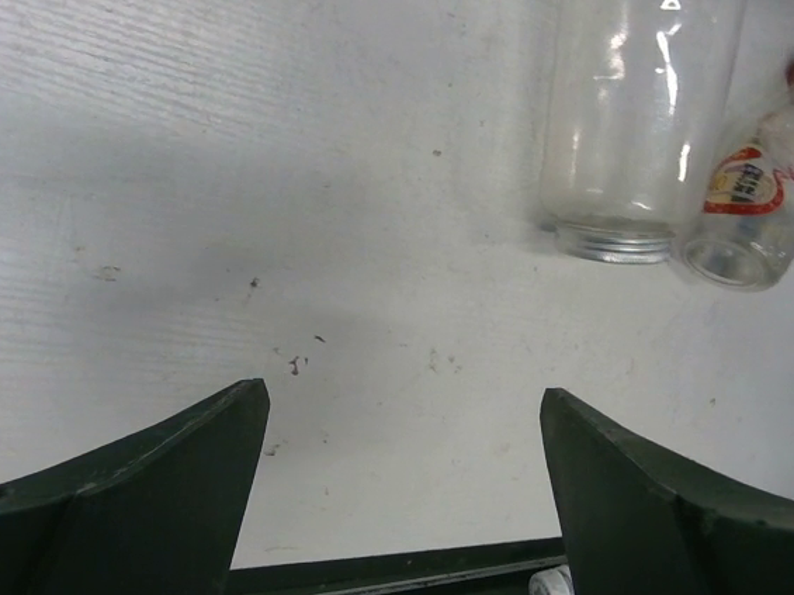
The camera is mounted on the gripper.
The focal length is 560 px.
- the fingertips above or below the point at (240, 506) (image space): Above.
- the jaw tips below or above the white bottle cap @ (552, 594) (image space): Above.
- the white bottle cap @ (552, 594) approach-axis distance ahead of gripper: 0.5 inches.
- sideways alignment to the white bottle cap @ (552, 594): 3.5 inches to the right.
